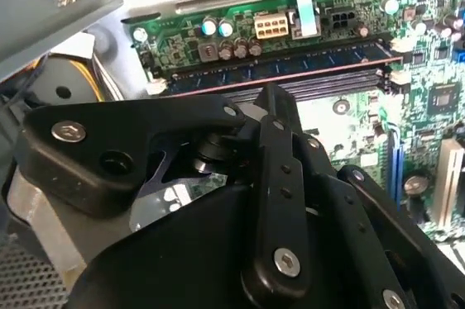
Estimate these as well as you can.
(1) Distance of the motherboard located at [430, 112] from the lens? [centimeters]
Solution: 23.0 centimeters
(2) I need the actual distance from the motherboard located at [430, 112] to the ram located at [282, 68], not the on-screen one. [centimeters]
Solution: 12.0 centimeters
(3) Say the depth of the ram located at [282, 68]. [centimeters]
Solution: 18.3 centimeters
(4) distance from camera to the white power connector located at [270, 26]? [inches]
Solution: 7.3 inches
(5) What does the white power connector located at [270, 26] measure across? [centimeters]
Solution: 1.3 centimeters
